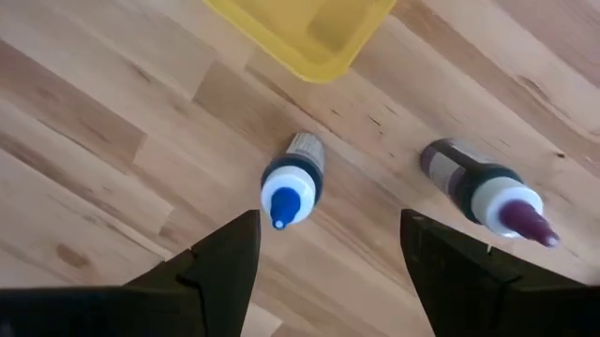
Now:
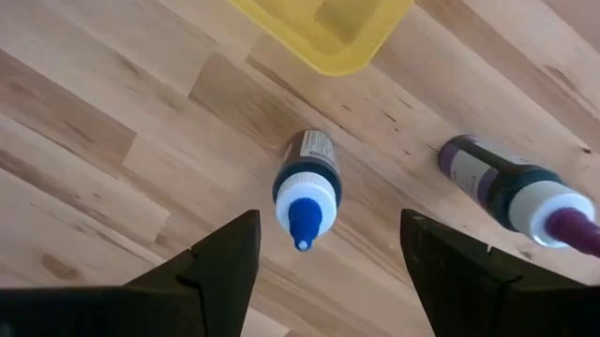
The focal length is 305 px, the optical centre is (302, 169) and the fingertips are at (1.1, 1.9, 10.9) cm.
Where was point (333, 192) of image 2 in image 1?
[313, 184]
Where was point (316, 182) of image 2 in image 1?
[297, 174]
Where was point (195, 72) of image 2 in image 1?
[199, 78]
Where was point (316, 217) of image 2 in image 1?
[294, 204]
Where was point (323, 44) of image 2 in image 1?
[314, 55]
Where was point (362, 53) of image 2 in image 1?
[343, 63]
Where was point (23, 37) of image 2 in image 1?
[35, 39]
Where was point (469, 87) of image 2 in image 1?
[447, 94]
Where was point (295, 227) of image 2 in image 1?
[275, 212]
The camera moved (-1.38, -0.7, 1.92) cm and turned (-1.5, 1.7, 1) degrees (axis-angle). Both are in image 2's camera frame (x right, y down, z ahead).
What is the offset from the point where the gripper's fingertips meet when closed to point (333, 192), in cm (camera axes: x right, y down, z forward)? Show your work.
In image 1: (313, 184)
Lens distortion: small
With the camera's turn undone = (313, 184) rotated by (1.5, -1.7, -1) degrees = (304, 176)
Shift in x = 304 - 333 = -29 px
Pixels from centre = 304 - 302 = 2 px
Depth = (focal length * move right - pixels from centre * move ahead) / shift = (305 * (-1.38) - 2 * 1.92) / (-29) = (-420.9 - 3.84) / (-29) = -424.74 / (-29) = 14.6 cm
Right of the camera = (x - centre x) * depth / focal length = (333 - 302) * 14.6 / 305 = 1.5 cm
Down from the camera = (y - centre y) * depth / focal length = (192 - 169) * 14.6 / 305 = 1.1 cm
From the fingertips = (right, down, depth) - fingertips = (1.5, 1.1, 14.6) - (1.1, 1.9, 10.9) = (0.4, -0.8, 3.7) cm
If I closed now, would that point be between the fingertips? no
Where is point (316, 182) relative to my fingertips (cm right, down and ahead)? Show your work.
In image 1: (297, 174)
Lens distortion: small
With the camera's turn undone = (297, 174) rotated by (1.5, -1.7, -1) degrees = (288, 166)
Shift in x = 288 - 316 = -28 px
Pixels from centre = 288 - 302 = -14 px
Depth = (focal length * move right - pixels from centre * move ahead) / shift = (305 * (-1.38) - (-14) * 1.92) / (-28) = (-420.9 - (-26.88)) / (-28) = -394.02 / (-28) = 14.1 cm
Right of the camera = (x - centre x) * depth / focal length = (316 - 302) * 14.1 / 305 = 0.6 cm
Down from the camera = (y - centre y) * depth / focal length = (182 - 169) * 14.1 / 305 = 0.6 cm
From the fingertips = (right, down, depth) - fingertips = (0.6, 0.6, 14.1) - (1.1, 1.9, 10.9) = (-0.5, -1.3, 3.2) cm
If I closed now, would that point be between the fingertips? no
